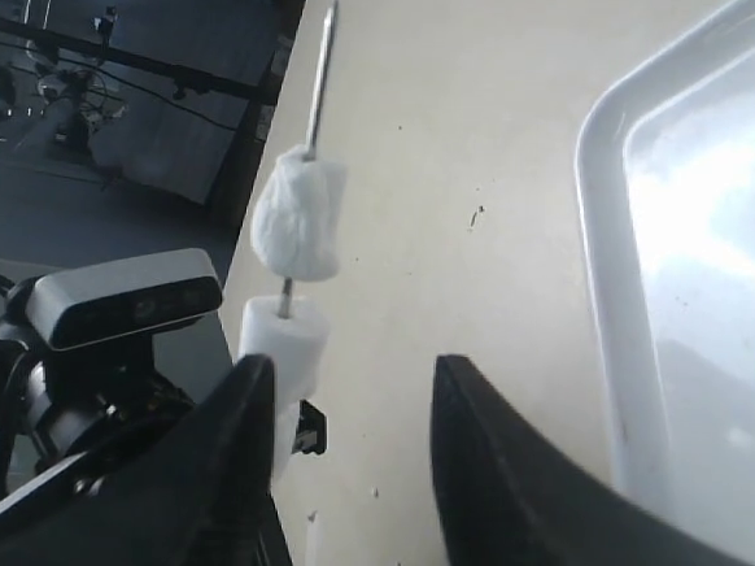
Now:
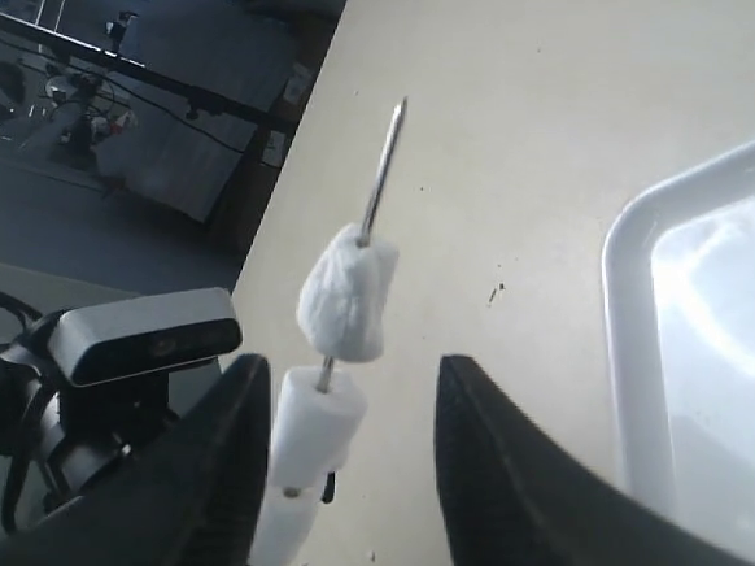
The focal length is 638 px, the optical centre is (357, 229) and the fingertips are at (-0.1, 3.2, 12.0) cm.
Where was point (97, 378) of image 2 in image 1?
[77, 341]
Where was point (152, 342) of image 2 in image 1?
[130, 303]
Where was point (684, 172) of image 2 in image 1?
[650, 57]
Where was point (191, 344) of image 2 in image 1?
[171, 304]
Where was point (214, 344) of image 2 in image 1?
[195, 304]
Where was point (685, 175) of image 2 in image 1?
[652, 60]
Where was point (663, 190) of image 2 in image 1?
[631, 79]
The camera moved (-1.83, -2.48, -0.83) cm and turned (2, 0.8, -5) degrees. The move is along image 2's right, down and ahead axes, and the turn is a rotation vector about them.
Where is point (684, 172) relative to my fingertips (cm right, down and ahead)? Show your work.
In image 1: (650, 57)
Lens distortion: small
With the camera's turn undone = (650, 57) rotated by (-2, -0.8, 5) degrees = (650, 107)
Parallax in y = 107 - 172 = -65 px
Pixels from centre = 107 - 229 = -122 px
Depth = (focal length * move down - pixels from centre * move ahead) / parallax = (638 * (-2.48) - (-122) * (-0.83)) / (-65) = (-1582.24 - 101.26) / (-65) = -1683.5 / (-65) = 25.9 cm
Right of the camera = (x - centre x) * depth / focal length = (684 - 357) * 25.9 / 638 = 13.3 cm
Down from the camera = (y - centre y) * depth / focal length = (172 - 229) * 25.9 / 638 = -2.3 cm
Offset = (right, down, depth) - fingertips = (13.3, -2.3, 25.9) - (-0.1, 3.2, 12.0) = (13.4, -5.5, 13.9) cm
If I closed now, would that point be between the fingertips? no
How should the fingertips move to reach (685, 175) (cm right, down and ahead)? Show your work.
In image 1: (652, 60)
Lens distortion: small
With the camera's turn undone = (652, 60) rotated by (-2, -0.8, 5) degrees = (651, 110)
Parallax in y = 110 - 175 = -65 px
Pixels from centre = 110 - 229 = -119 px
Depth = (focal length * move down - pixels from centre * move ahead) / parallax = (638 * (-2.48) - (-119) * (-0.83)) / (-65) = (-1582.24 - 98.77) / (-65) = -1681.01 / (-65) = 25.9 cm
Right of the camera: about 13.2 cm
Down from the camera: about -2.2 cm
Offset = (right, down, depth) - fingertips = (13.2, -2.2, 25.9) - (-0.1, 3.2, 12.0) = (13.3, -5.4, 13.9) cm
If I closed now, would that point be between the fingertips? no
